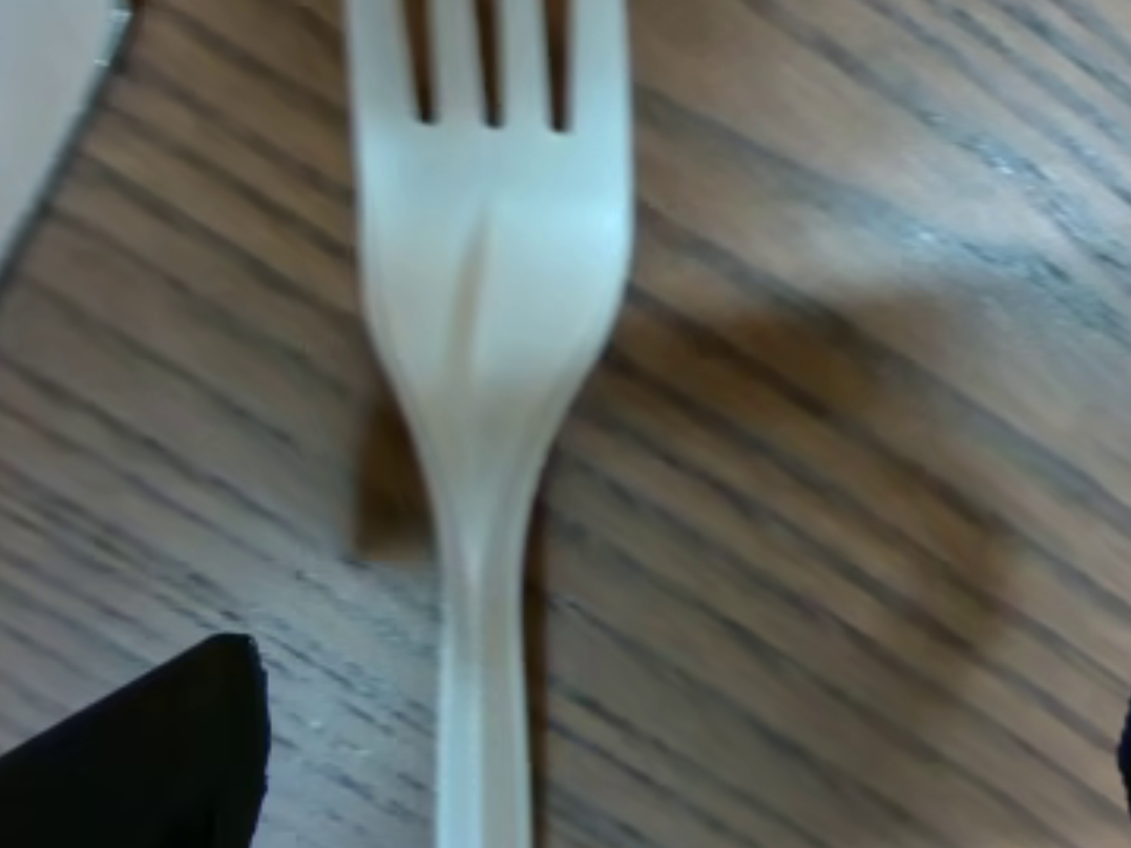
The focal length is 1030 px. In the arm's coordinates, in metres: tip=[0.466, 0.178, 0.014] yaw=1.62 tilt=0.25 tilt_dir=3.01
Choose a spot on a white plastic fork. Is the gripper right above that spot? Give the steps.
White plastic fork: at (493, 200)
Where the gripper would land: (686, 592)
Gap right in the image ≈ -0.020 m
Gap up in the image ≈ 0.044 m
Image right, in the arm's axes = (cos(yaw), sin(yaw)) = (cos(1.62), sin(1.62)) = (-0.049, 0.999)
Image up, in the arm's axes = (-sin(yaw), cos(yaw)) = (-0.999, -0.049)
Move = gap right · image right + gap up · image up = -0.020 · (-0.049, 0.999) + 0.044 · (-0.999, -0.049) = (-0.043, -0.022) m
Goal = tip + move = (0.466, 0.178) + (-0.043, -0.022) = (0.423, 0.156) m
Distance to move = √((-0.043)² + (-0.022)²) = 0.048 m
Lined up (within 0.02 m)? 0.048 ≥ 0.02, so no
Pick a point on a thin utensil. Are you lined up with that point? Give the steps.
Thin utensil: at (39, 33)
Where the gripper would land: (686, 592)
Gap right in the image ≈ -0.063 m
Gap up in the image ≈ 0.060 m
Image right, in the arm's axes = (cos(yaw), sin(yaw)) = (cos(1.62), sin(1.62)) = (-0.049, 0.999)
Image up, in the arm's axes = (-sin(yaw), cos(yaw)) = (-0.999, -0.049)
Move = gap right · image right + gap up · image up = -0.063 · (-0.049, 0.999) + 0.060 · (-0.999, -0.049) = (-0.057, -0.066) m
Goal = tip + move = (0.466, 0.178) + (-0.057, -0.066) = (0.409, 0.112) m
Distance to move = √((-0.057)² + (-0.066)²) = 0.087 m
Lined up (within 0.02 m)? 0.087 ≥ 0.02, so no
